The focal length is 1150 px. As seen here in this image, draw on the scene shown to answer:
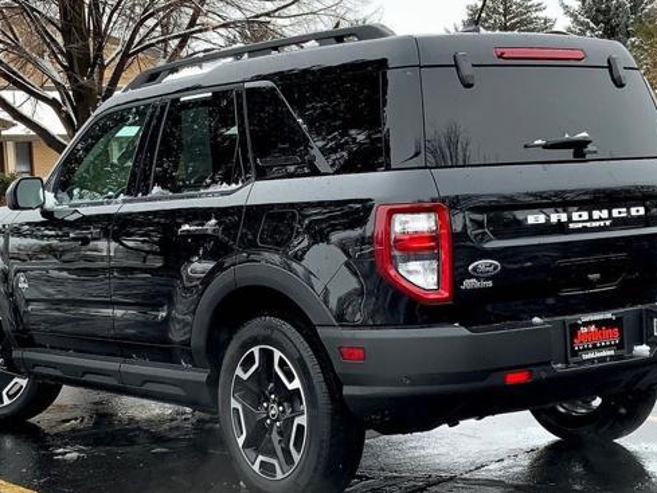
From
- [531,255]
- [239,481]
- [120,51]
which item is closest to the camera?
[531,255]

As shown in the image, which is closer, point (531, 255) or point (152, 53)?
point (531, 255)

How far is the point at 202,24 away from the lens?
2662 centimetres

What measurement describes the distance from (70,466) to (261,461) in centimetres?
139

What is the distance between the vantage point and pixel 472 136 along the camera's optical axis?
4.74 metres

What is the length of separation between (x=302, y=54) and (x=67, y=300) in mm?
2051

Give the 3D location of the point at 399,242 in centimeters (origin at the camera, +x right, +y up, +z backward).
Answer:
(28, 2, -450)

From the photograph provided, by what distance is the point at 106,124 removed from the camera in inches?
251

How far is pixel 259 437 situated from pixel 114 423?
86.9 inches

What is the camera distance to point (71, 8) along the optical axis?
83.2 feet

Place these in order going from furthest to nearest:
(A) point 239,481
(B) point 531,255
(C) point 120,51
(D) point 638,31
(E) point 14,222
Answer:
(D) point 638,31
(C) point 120,51
(E) point 14,222
(A) point 239,481
(B) point 531,255

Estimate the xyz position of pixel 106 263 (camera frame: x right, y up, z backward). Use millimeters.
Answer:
(-1146, -90, -5937)

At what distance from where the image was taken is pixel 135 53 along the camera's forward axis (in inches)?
1039

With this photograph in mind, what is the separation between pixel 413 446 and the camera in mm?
6243

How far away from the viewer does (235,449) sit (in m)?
5.24

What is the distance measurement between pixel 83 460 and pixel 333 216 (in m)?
2.35

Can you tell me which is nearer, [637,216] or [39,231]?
[637,216]

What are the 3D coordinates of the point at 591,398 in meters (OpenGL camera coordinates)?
(1.19, -0.69, -5.21)

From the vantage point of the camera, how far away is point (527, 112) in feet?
16.2

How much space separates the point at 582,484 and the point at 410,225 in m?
1.68

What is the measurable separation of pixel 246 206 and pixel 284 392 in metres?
0.85

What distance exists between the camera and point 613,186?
498 cm

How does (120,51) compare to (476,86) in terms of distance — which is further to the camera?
(120,51)
